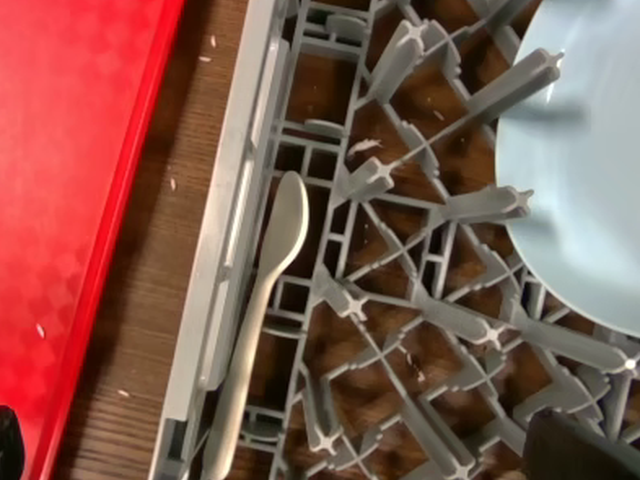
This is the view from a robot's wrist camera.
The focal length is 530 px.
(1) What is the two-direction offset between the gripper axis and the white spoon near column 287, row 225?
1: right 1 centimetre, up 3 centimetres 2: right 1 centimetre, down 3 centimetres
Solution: 2
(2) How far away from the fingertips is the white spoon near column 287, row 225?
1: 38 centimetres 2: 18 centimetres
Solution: 2
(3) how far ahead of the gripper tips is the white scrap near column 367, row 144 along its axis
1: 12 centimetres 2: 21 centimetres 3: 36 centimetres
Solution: 2
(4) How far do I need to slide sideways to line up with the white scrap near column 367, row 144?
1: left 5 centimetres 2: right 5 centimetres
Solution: 2
